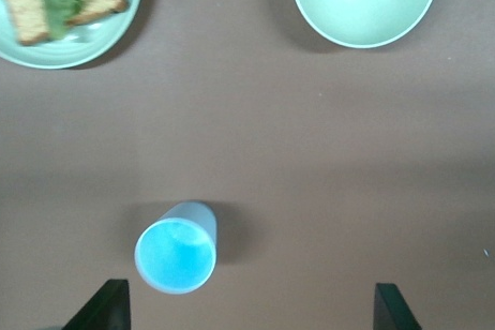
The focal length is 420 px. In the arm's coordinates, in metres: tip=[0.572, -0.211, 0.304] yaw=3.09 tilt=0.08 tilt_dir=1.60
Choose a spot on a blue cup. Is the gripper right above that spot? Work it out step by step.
Blue cup: at (176, 248)
Going straight down, the gripper lands at: (267, 156)
Offset right in the image ≈ -0.104 m
Offset up in the image ≈ -0.100 m
Image right, in the arm's axes = (cos(yaw), sin(yaw)) = (cos(3.09), sin(3.09)) = (-0.999, 0.052)
Image up, in the arm's axes = (-sin(yaw), cos(yaw)) = (-0.052, -0.999)
Move = offset right × image right + offset up × image up = -0.104 × (-0.999, 0.052) + (-0.100) × (-0.052, -0.999) = (0.109, 0.094) m
New position = tip + move = (0.572, -0.211) + (0.109, 0.094) = (0.681, -0.117) m
Length of the move = √(0.109² + 0.094²) = 0.144 m
Lined up (within 0.02 m)? 0.144 ≥ 0.02, so no
